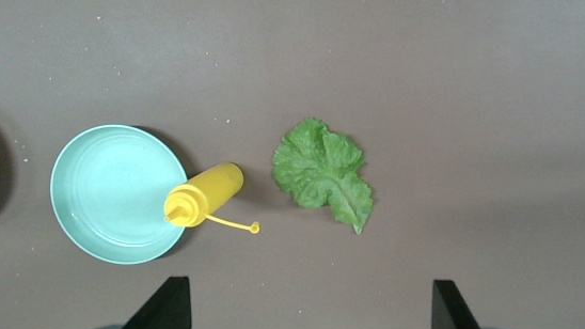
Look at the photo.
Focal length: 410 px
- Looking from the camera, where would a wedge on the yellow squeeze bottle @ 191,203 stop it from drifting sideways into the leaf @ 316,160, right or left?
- right
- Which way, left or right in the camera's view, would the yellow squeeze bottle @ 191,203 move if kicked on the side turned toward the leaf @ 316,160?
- left
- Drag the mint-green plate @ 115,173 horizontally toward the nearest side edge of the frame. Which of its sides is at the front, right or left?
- left
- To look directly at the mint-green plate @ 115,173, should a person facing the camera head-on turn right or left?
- right
